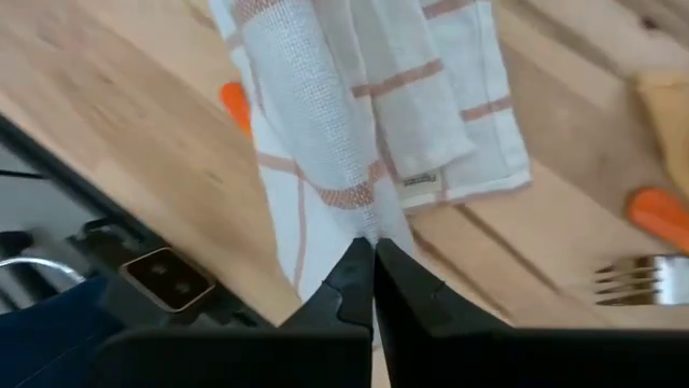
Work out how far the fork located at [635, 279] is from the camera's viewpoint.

Depth: 203 millimetres.

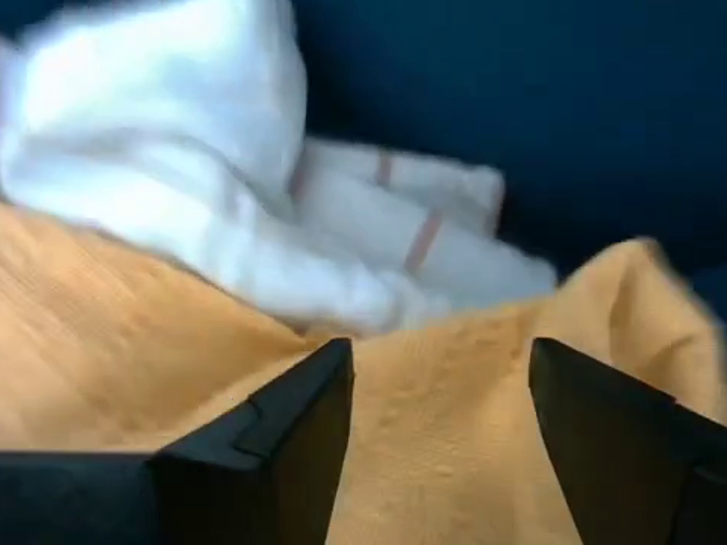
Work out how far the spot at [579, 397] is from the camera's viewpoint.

Depth: 80 millimetres.

